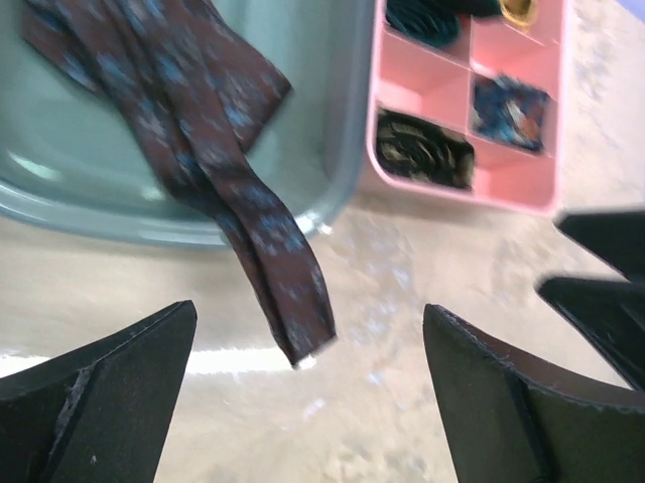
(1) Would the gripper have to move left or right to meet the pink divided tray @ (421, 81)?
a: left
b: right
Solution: b
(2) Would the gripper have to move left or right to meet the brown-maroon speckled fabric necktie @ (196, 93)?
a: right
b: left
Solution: b
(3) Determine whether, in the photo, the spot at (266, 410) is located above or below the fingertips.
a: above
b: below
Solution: b
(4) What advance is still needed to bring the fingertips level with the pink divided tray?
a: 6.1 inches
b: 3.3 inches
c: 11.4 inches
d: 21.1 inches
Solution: c
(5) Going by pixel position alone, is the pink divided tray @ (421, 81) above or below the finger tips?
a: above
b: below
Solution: a
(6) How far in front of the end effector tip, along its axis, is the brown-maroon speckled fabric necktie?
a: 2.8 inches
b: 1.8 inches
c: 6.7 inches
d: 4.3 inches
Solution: c
